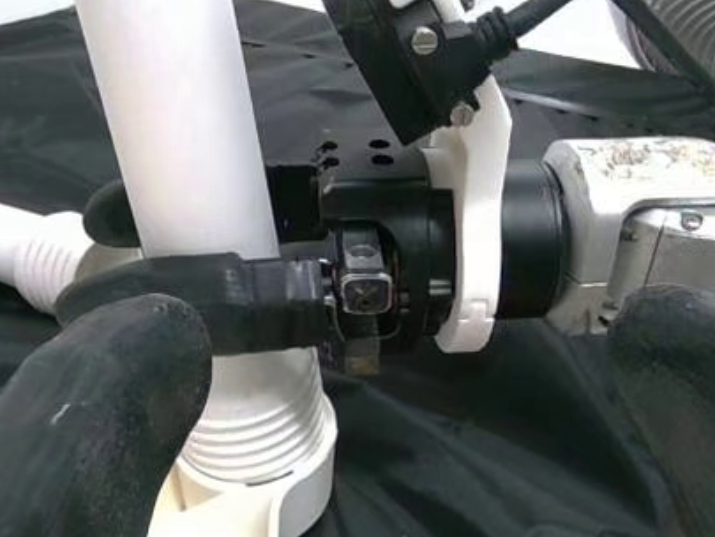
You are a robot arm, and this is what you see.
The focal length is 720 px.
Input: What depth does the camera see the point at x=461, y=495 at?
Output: approximately 22.3 centimetres
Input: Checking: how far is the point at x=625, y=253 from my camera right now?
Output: approximately 19.2 centimetres
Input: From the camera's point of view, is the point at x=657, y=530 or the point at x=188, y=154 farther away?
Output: the point at x=657, y=530
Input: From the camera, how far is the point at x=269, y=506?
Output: approximately 18.9 centimetres
